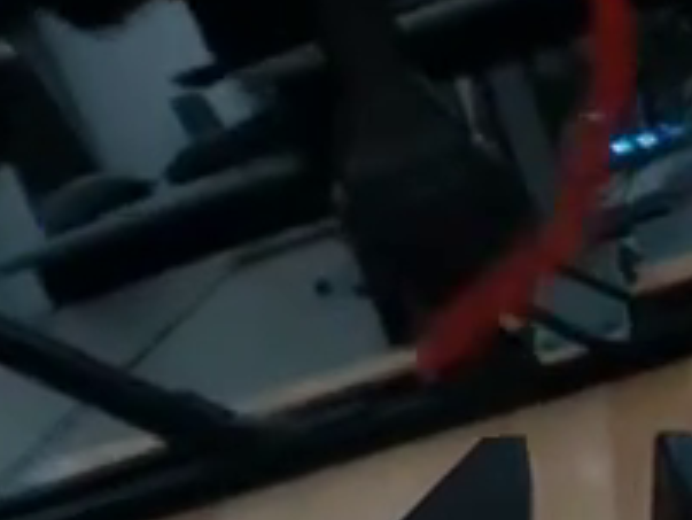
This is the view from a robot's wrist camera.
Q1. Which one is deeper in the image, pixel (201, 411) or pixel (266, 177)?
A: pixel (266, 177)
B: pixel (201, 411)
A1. A

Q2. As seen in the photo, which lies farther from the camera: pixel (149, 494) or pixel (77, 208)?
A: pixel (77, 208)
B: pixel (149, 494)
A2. A

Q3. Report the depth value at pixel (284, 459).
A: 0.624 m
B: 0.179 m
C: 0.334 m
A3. A

